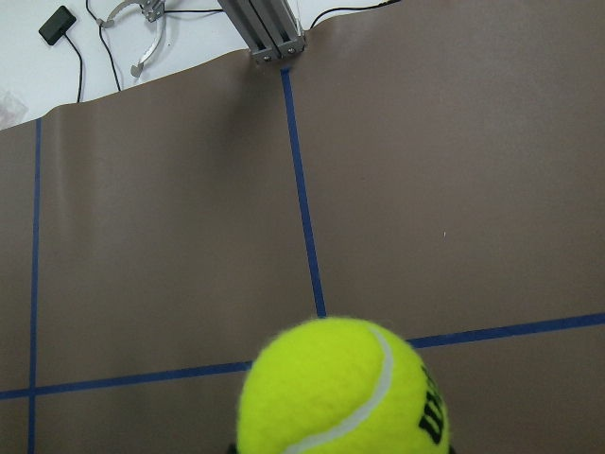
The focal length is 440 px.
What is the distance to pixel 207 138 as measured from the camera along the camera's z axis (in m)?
0.569

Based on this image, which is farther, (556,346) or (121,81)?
(121,81)

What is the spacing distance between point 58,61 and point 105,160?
13.64 inches

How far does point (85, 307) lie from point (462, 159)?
499 millimetres

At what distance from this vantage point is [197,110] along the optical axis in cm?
58.3

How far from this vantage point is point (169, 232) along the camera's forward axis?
0.556m

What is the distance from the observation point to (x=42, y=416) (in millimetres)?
553

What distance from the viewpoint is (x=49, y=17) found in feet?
2.748

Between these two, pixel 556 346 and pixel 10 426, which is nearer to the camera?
pixel 556 346

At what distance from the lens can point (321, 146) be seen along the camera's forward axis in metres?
0.520

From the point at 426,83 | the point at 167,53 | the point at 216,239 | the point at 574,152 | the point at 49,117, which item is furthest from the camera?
the point at 167,53

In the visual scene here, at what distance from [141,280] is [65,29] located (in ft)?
1.885

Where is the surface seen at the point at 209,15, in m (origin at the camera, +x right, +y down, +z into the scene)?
(-0.158, -0.356, 0.738)

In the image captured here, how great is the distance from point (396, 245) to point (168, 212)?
0.291 meters

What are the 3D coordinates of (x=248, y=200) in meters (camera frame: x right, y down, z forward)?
(-0.067, -0.030, 0.533)

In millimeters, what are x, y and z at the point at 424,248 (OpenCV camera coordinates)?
(129, 24, 461)

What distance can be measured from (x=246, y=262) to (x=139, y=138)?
0.795 feet

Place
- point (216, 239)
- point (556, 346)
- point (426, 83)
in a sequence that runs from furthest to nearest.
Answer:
1. point (216, 239)
2. point (426, 83)
3. point (556, 346)

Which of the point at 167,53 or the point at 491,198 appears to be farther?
the point at 167,53

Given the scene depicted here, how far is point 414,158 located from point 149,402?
417 mm

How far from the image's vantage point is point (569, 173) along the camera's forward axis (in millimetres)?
436

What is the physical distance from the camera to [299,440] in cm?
10.2

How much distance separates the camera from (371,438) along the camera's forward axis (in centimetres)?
9.8
